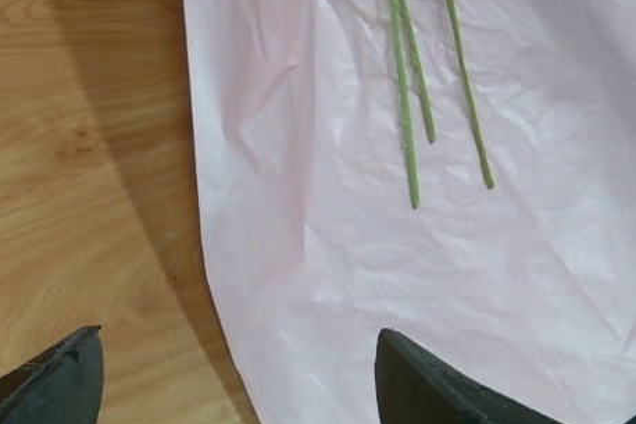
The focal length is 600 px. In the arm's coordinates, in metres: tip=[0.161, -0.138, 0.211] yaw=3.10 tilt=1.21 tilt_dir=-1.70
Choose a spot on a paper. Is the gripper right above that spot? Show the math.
Paper: pixel (568, 277)
Where the gripper would land: (151, 407)
Error right in the image ≈ 0.298 m
Error up in the image ≈ 0.101 m
Image right, in the arm's axes = (cos(yaw), sin(yaw)) = (cos(3.10), sin(3.10)) = (-0.999, 0.042)
Image up, in the arm's axes = (-sin(yaw), cos(yaw)) = (-0.042, -0.999)
Move = error right × image right + error up × image up = 0.298 × (-0.999, 0.042) + 0.101 × (-0.042, -0.999) = (-0.302, -0.088) m
Goal = tip + move = (0.161, -0.138) + (-0.302, -0.088) = (-0.141, -0.226) m
Distance to move = √((-0.302)² + (-0.088)²) = 0.315 m
Lined up (within 0.02 m)? 0.315 ≥ 0.02, so no
